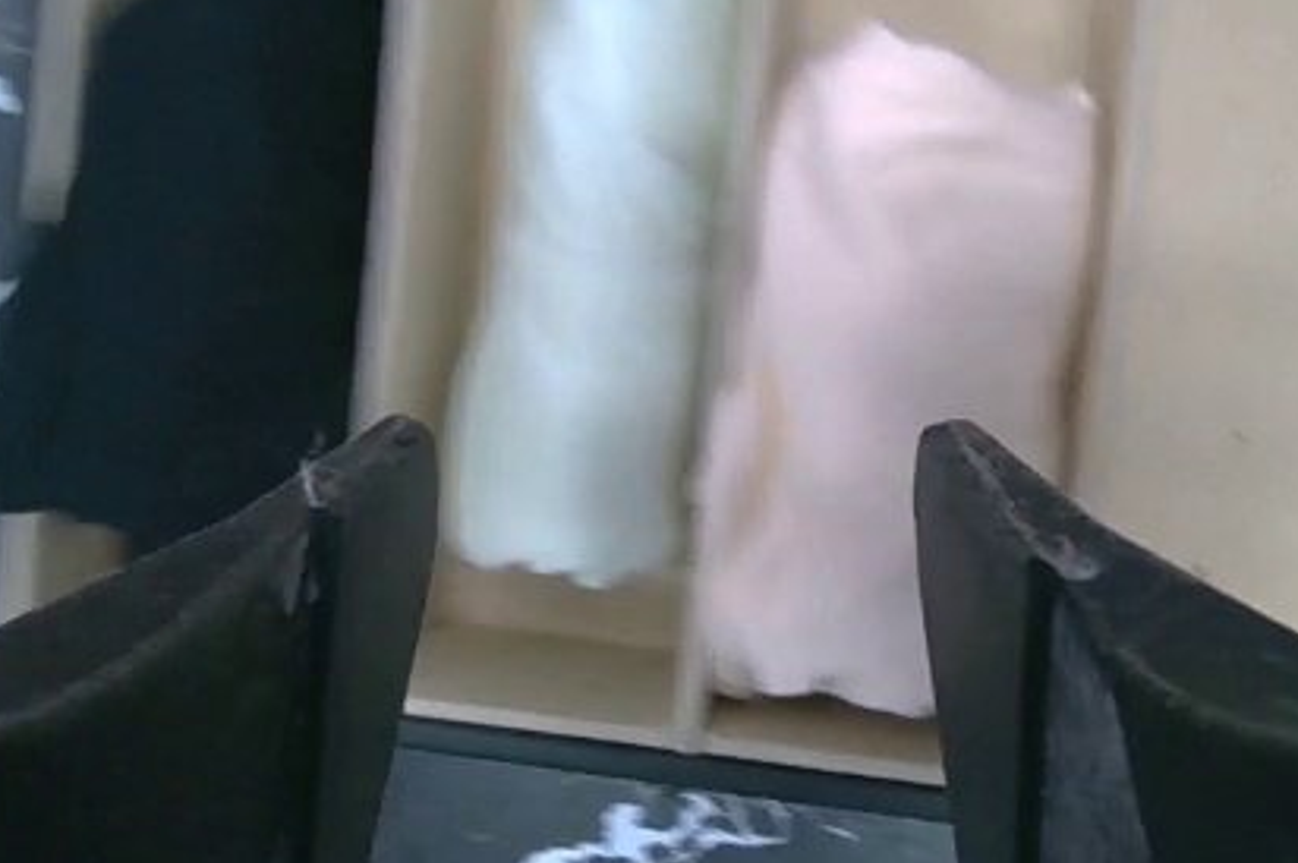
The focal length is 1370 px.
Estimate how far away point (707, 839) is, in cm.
26.8
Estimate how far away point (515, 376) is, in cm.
22.2
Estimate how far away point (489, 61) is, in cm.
25.5
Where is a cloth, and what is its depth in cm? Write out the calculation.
Pixel: (174, 325)
Endpoints: (73, 184), (361, 296)
Size in the image = √((361 − 73)² + (296 − 184)²) = 309 px
Real size ≈ 4.7 cm
Depth = focal length × real size / size in the image = 1370 × 4.7 / 309 = 20.8 cm
